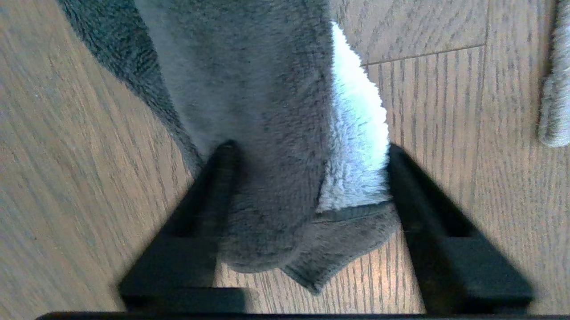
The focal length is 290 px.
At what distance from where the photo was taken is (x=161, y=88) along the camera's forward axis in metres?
0.120

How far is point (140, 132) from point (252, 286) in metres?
0.113

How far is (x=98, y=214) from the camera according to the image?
0.511 feet

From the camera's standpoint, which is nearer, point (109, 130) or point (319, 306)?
point (109, 130)

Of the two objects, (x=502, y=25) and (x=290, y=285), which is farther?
(x=290, y=285)

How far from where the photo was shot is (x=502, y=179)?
0.152 m

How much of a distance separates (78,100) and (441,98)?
0.544ft

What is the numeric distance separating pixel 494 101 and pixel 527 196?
62 mm

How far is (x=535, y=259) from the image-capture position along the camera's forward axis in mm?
175

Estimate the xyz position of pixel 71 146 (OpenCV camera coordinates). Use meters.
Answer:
(-0.103, -0.010, 0.139)

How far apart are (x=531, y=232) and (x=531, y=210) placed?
0.016 meters

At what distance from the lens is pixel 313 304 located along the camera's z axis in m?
0.190

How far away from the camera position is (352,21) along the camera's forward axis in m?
0.121

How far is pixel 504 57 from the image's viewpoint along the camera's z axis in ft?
0.413

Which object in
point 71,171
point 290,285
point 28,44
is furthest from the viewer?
point 290,285

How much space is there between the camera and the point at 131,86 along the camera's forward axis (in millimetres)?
122

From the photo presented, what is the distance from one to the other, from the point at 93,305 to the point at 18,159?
0.101 m

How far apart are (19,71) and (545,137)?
245mm

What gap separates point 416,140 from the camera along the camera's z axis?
0.467ft

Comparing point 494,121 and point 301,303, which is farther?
point 301,303

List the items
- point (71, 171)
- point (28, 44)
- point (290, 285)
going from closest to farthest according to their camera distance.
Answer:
1. point (28, 44)
2. point (71, 171)
3. point (290, 285)

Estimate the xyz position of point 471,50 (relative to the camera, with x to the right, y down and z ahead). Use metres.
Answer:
(0.081, -0.051, 0.125)

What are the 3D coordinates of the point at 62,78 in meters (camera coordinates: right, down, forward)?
(-0.098, -0.039, 0.126)
